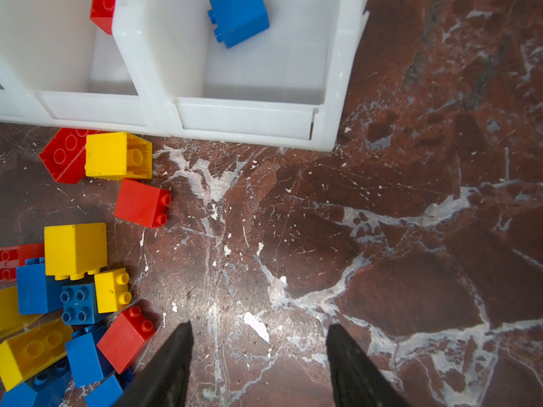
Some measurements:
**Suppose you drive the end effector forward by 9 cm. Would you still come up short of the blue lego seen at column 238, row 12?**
yes

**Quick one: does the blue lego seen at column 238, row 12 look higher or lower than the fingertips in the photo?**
The blue lego seen at column 238, row 12 is higher in the photo.

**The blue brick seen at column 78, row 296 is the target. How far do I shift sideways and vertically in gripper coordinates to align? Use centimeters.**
It's 15.5 cm to the left and 7.1 cm down.

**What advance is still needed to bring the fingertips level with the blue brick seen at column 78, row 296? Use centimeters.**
8.1 cm along the approach axis.

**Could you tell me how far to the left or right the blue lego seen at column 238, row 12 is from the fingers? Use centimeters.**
1.7 cm to the left or so.

